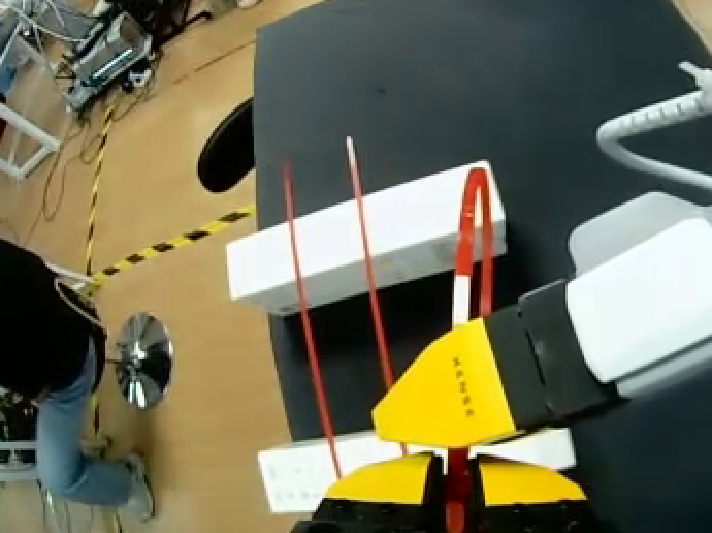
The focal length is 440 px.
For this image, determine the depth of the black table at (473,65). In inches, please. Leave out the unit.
21.3
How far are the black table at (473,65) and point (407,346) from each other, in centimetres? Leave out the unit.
38.5
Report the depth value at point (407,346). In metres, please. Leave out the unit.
0.473
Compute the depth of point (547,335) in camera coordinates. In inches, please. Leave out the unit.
3.1
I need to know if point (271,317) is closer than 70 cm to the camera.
yep
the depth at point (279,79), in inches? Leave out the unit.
25.7
